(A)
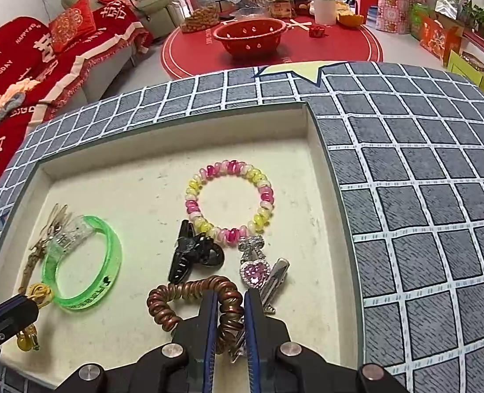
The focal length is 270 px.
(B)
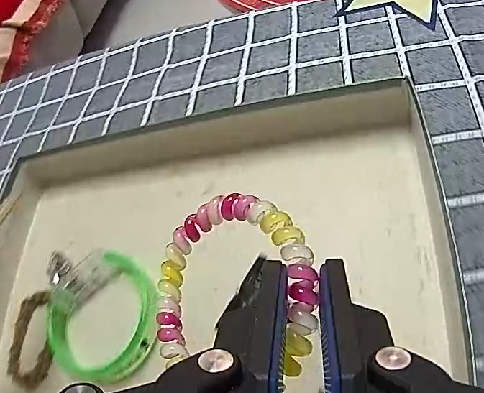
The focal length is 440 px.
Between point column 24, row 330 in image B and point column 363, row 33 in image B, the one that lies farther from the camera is point column 363, row 33 in image B.
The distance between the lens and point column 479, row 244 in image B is 19.4 cm.
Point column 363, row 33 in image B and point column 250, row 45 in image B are 9.4 cm apart.
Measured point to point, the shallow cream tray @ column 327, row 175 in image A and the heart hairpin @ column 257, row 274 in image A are 7.6 cm apart.
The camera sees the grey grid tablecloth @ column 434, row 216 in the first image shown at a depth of 16.3 cm.
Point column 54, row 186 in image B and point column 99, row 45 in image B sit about 148.2 cm from each other.
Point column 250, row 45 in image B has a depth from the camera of 34.9 cm.
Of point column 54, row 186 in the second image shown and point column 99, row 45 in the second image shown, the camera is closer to point column 54, row 186 in the second image shown.
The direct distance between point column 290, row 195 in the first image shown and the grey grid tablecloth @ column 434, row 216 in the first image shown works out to 11.2 cm.
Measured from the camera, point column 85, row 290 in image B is 25.6 cm away.
